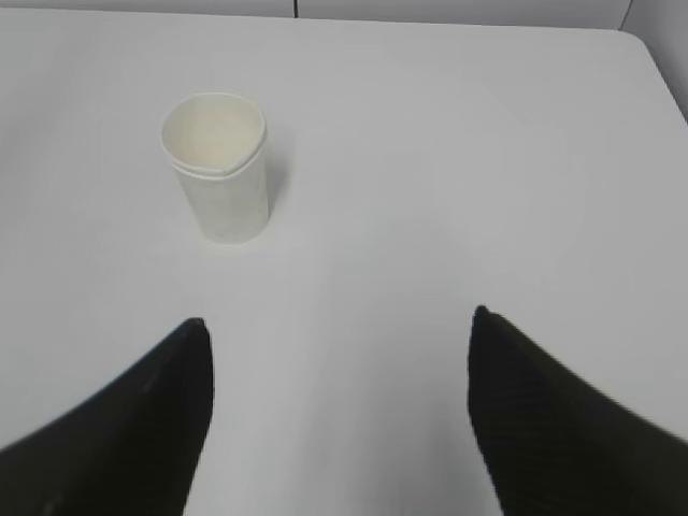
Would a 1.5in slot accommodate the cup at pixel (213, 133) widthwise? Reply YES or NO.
NO.
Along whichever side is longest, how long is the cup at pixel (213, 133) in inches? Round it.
Approximately 4in.
